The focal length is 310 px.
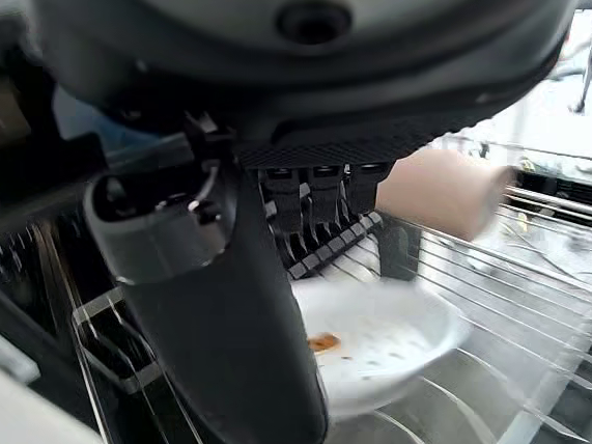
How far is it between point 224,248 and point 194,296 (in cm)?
1.1

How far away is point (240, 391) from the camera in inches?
2.90

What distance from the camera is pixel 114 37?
43 mm

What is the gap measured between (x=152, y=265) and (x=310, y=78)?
0.135 feet

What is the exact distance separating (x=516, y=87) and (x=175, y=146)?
5.7 cm

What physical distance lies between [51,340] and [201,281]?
25.0cm

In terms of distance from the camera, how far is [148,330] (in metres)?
0.063

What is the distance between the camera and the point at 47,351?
0.227 metres

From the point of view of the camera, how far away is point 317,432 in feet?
0.290

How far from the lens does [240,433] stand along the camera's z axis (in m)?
0.080

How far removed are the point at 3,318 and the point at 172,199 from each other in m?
0.245

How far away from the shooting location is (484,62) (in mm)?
48

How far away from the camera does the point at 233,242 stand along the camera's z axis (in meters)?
0.061

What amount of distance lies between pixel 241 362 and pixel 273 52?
62 millimetres

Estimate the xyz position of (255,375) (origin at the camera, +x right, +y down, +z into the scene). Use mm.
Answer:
(-10, 38, 74)

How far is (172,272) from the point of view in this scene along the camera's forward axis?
5.7 centimetres

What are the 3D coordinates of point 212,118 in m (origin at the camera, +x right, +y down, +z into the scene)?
(-0.014, -0.017, 0.053)

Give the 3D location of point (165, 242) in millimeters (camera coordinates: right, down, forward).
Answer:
(-23, 4, 54)
